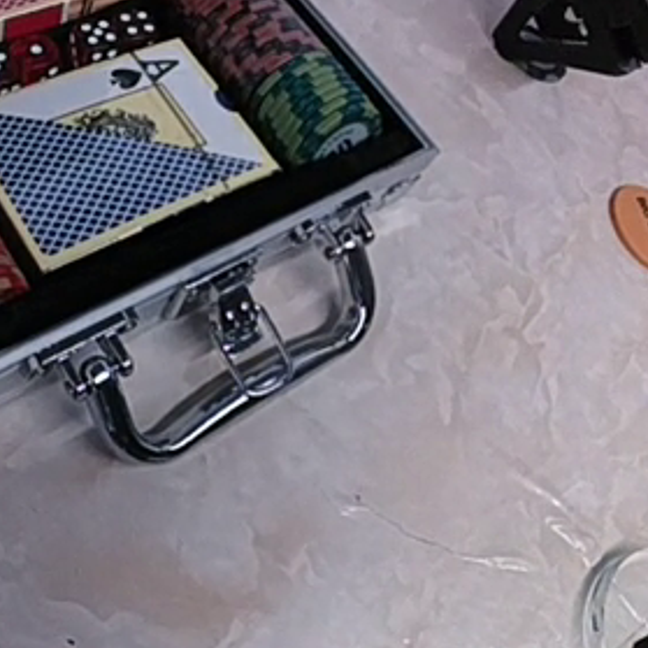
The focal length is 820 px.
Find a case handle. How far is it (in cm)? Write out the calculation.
Pixel: (245, 330)
Opposite edges: (216, 302), (261, 402)
Size in pixels = √((261 − 216)² + (402 − 302)²) = 110 px
Real size ≈ 3.3 cm
Distance from the camera = focal length × real size ÷ size in pixels = 820 × 3.3 ÷ 110 = 24.6 cm
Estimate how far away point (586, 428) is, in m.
0.296
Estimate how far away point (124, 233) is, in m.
0.240
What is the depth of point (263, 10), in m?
0.278
